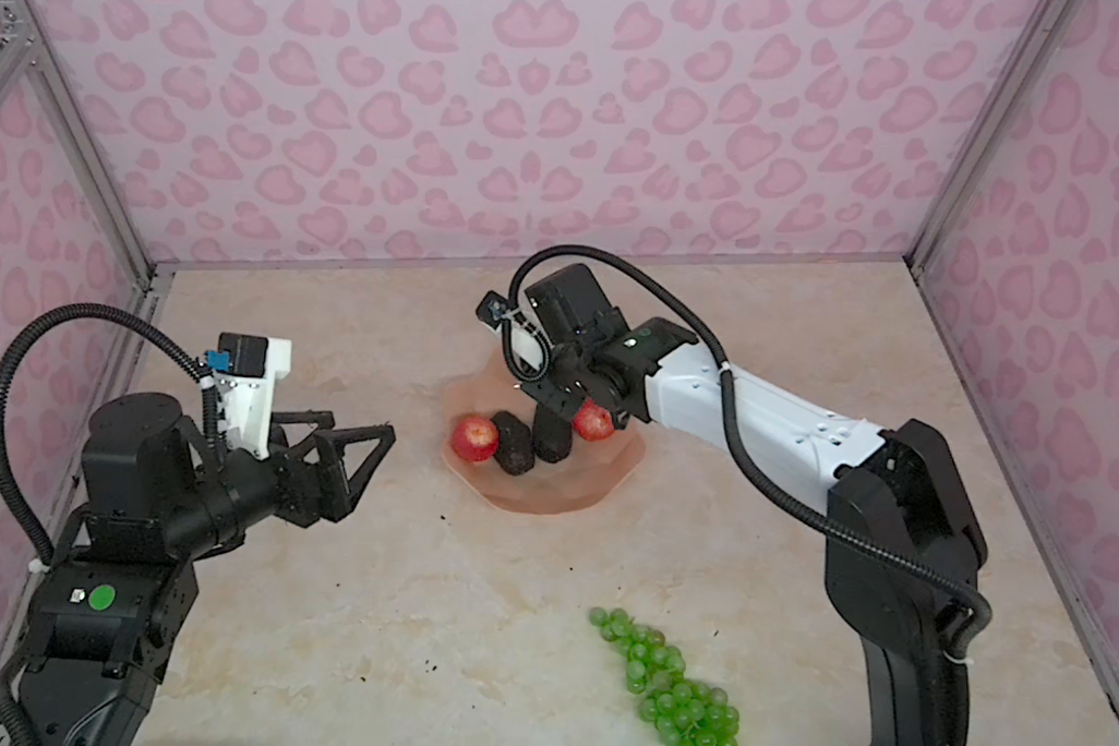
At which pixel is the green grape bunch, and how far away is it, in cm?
(698, 720), 78.6 cm
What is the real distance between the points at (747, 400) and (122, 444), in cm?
42.7
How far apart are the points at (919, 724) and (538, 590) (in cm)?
41.3
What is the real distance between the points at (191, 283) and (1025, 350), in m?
1.158
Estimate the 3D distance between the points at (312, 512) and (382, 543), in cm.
36.5
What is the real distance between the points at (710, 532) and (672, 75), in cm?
56.9
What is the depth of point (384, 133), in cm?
110.4
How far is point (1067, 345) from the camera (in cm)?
97.8
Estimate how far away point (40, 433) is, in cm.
102.5
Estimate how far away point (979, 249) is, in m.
1.138
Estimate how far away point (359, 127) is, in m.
1.088
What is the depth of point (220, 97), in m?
1.055
